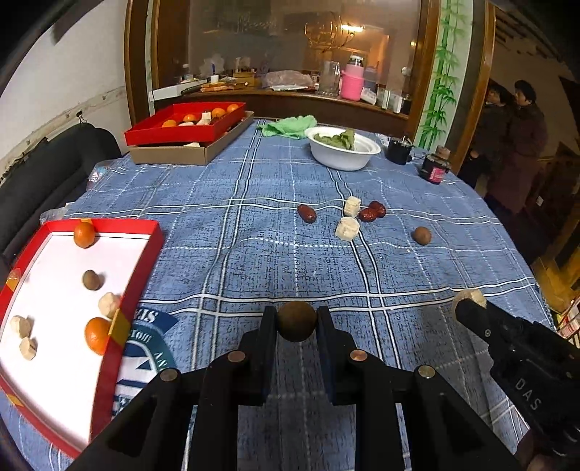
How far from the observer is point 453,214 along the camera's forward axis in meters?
0.344

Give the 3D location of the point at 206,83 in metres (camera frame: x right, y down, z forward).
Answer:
(-0.396, -0.807, 0.749)

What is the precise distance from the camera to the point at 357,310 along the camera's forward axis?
0.197 m

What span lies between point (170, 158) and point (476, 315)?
1.669 ft

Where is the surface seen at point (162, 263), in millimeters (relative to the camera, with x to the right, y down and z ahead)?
(-141, 7, 215)

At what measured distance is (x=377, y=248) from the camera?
0.835 feet

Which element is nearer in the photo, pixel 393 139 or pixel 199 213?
pixel 199 213

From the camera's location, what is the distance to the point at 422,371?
63 millimetres

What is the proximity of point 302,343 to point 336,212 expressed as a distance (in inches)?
7.39

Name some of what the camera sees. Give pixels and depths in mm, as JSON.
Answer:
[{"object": "round brown fruit", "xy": [297, 321], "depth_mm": 109}, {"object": "jar", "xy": [434, 169], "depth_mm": 405}, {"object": "white bowl", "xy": [342, 154], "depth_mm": 354}, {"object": "red tray", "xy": [140, 272], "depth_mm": 183}, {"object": "green cloth", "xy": [288, 127], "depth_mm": 501}]

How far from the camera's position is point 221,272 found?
8.37 inches

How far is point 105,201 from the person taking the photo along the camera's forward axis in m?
0.286

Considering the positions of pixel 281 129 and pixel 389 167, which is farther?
pixel 281 129

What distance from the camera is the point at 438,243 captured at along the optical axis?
276 millimetres

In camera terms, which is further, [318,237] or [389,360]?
[318,237]

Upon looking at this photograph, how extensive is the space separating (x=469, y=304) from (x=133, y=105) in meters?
1.596

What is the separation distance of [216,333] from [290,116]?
0.827m

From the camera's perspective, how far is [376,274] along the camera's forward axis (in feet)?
0.747
